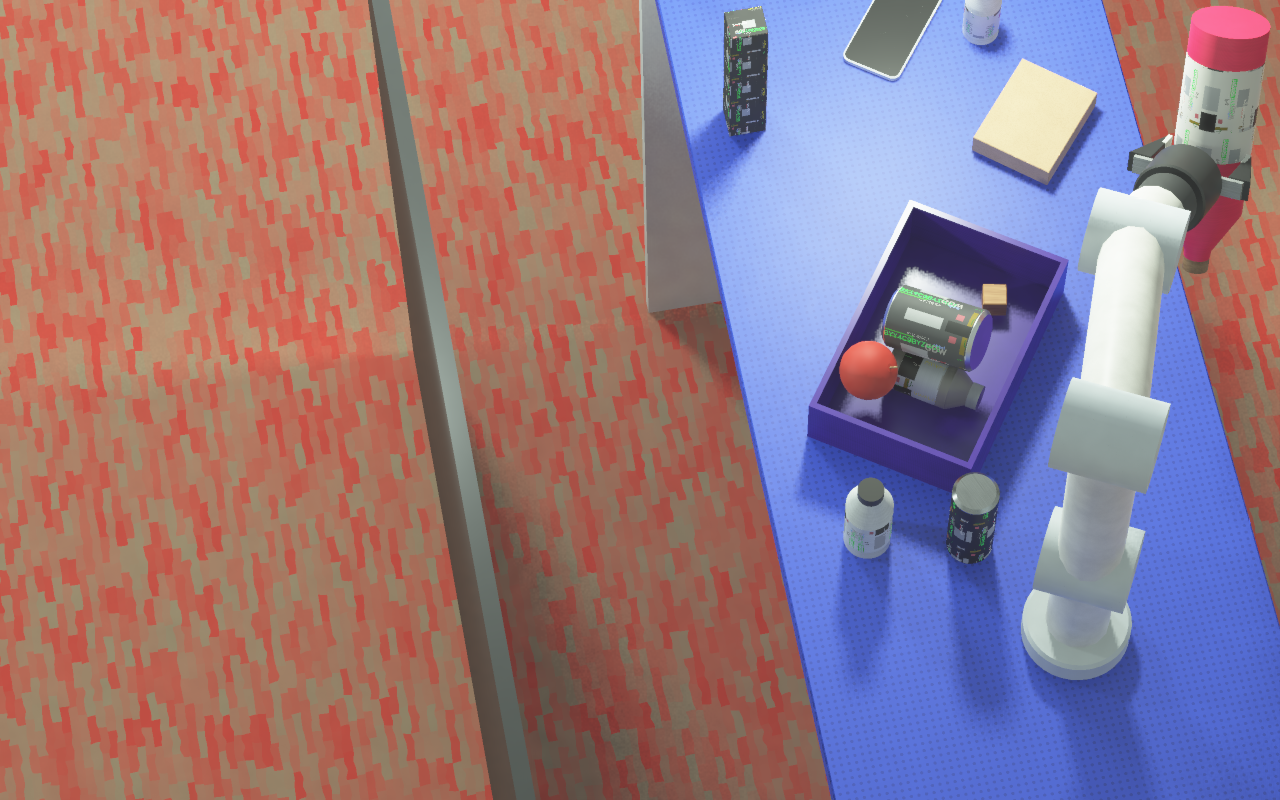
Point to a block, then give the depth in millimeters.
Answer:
[995,299], 4729 millimeters

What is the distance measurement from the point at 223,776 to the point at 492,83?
1.155 meters

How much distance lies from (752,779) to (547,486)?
52.5 centimetres

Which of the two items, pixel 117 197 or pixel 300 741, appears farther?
pixel 117 197

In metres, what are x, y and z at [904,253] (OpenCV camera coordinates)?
(0.314, -0.174, 4.792)

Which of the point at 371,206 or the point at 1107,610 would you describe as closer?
the point at 1107,610

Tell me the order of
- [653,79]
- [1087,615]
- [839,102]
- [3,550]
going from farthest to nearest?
[3,550] → [653,79] → [839,102] → [1087,615]

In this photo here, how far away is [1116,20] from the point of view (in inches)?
236.37

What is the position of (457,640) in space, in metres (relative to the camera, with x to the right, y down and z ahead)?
(-0.250, 0.330, 5.541)

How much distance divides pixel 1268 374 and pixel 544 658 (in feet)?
3.637

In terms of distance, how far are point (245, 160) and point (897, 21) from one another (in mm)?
1321

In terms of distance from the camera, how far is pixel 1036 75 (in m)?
4.875

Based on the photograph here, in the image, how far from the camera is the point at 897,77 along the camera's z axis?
16.091ft

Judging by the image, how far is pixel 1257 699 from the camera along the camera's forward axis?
14.823 ft

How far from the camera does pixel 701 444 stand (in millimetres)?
5678

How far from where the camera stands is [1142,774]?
447.7cm

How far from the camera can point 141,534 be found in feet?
18.449

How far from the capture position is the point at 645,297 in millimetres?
5791
